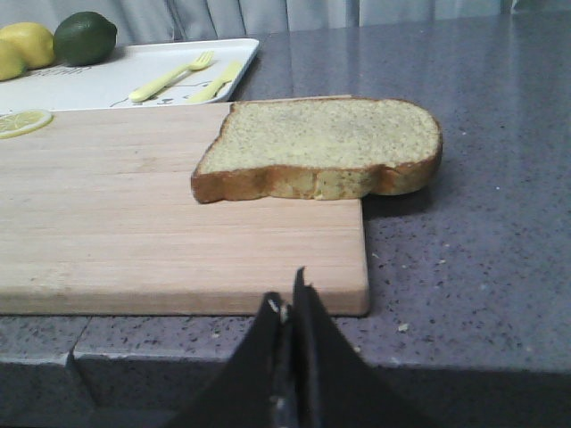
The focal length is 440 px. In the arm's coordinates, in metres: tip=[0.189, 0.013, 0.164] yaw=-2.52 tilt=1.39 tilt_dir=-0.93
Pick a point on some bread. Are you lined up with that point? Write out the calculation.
Bread: at (326, 147)
Spot straight below the gripper: below the picture
Error right in the picture ≈ 0.019 m
Error up in the picture ≈ 0.156 m
Picture right, in the arm's axes = (cos(yaw), sin(yaw)) = (cos(-2.52), sin(-2.52)) = (-0.813, -0.582)
Picture up, in the arm's axes = (-sin(yaw), cos(yaw)) = (0.582, -0.813)
Move = error right * picture right + error up * picture up = 0.019 * (-0.813, -0.582) + 0.156 * (0.582, -0.813) = (0.075, -0.138) m
New position = tip + move = (0.189, 0.013) + (0.075, -0.138) = (0.264, -0.125) m
Distance to move = sqrt(0.075^2 + (-0.138)^2) = 0.157 m
Lined up (within 0.02 m)? 0.157 >= 0.02, so no
